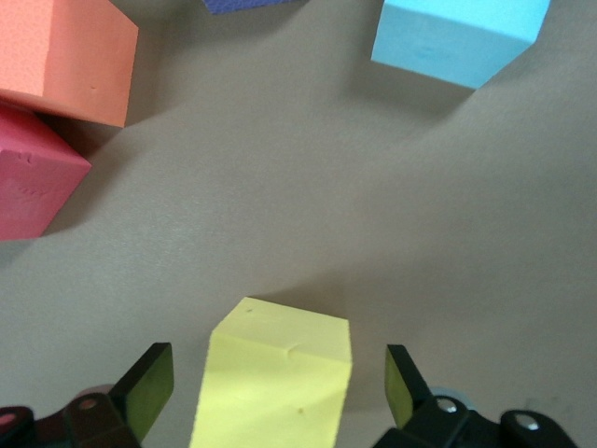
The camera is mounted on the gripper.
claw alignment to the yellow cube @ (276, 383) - left by 0.0 cm and down by 0.3 cm
